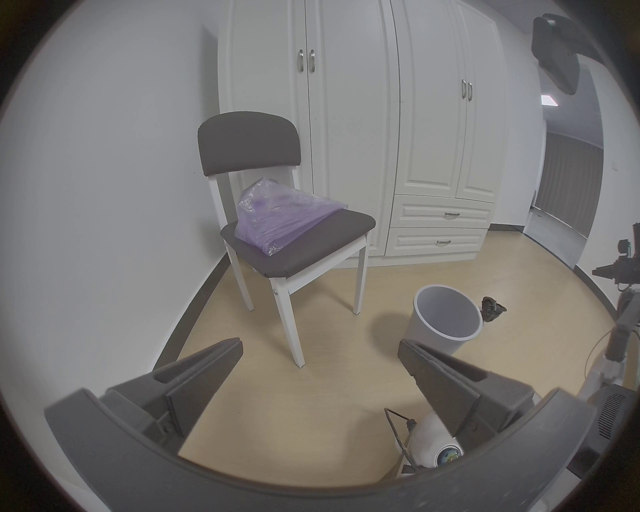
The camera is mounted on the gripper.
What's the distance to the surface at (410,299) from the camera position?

0.792 meters.

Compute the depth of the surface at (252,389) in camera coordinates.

0.468 meters.

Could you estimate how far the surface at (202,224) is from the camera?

0.817 meters.

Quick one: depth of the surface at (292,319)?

0.409 meters.

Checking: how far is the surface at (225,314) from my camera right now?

0.745 meters.

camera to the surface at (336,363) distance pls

0.552 meters.

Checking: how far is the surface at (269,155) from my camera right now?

0.554 meters.

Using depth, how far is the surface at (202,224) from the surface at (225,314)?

0.496 meters.

